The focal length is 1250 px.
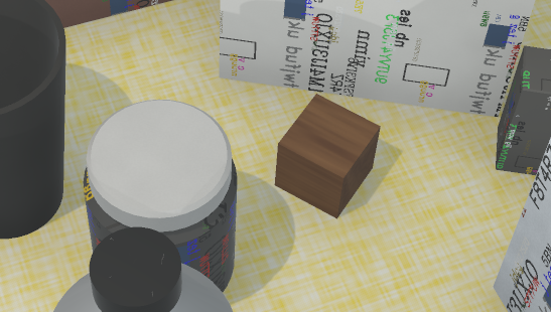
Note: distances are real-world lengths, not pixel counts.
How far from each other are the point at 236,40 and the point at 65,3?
9.9 cm

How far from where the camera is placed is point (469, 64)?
64.3 centimetres

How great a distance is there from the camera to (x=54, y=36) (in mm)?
556

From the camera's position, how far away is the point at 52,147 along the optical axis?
575mm

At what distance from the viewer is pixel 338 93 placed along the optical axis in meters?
0.677

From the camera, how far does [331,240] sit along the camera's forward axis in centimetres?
62.7

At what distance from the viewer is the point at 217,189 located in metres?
0.529

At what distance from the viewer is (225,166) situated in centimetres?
53.4

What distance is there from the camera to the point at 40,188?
23.31 inches

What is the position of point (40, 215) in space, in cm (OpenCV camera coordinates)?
(-11.4, 2.9, 61.3)

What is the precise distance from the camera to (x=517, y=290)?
58.9cm

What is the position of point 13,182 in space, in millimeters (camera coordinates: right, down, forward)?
(-119, 12, 572)

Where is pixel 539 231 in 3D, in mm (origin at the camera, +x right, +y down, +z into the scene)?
(116, 33, 547)
